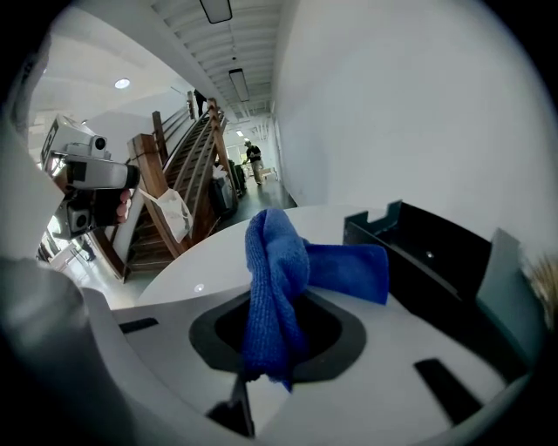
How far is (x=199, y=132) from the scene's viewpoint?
166.6cm

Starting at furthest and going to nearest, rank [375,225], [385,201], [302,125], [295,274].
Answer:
1. [302,125]
2. [385,201]
3. [375,225]
4. [295,274]

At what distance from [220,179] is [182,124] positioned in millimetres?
3085

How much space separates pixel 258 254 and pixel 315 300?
0.048 m

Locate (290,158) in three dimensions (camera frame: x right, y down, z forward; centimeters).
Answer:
(18.6, -96.3, 193.9)

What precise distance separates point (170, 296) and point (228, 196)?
2417 millimetres

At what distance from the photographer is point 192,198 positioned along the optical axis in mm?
1473

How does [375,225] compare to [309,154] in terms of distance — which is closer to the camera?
[375,225]

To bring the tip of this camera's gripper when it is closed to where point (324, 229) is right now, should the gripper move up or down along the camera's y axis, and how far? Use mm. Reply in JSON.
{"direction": "up", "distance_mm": 35}

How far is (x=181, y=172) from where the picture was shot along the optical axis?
44.06 inches

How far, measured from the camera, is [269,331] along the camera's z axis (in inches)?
2.41

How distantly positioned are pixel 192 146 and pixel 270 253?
2000 mm

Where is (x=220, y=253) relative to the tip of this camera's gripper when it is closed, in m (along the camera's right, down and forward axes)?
(-0.097, 0.006, 0.112)

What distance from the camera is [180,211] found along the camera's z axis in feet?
2.730

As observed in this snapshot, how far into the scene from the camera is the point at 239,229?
287 mm

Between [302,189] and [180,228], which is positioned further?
[302,189]

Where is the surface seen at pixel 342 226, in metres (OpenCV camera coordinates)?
(0.118, 0.013, 0.232)

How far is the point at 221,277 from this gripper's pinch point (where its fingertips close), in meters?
0.100

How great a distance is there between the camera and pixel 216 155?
2.397 meters

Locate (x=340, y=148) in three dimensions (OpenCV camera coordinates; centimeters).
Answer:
(32.1, -37.3, 60.3)

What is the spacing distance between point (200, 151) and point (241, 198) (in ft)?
5.581

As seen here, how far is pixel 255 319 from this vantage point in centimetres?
6.6

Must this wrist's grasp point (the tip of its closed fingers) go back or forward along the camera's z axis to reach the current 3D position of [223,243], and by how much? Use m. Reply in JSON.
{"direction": "forward", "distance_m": 0.138}

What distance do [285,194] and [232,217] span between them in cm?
132.8

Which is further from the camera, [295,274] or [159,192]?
[159,192]

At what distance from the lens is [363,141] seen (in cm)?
42.3

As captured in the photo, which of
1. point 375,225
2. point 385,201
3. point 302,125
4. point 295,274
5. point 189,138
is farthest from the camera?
point 189,138
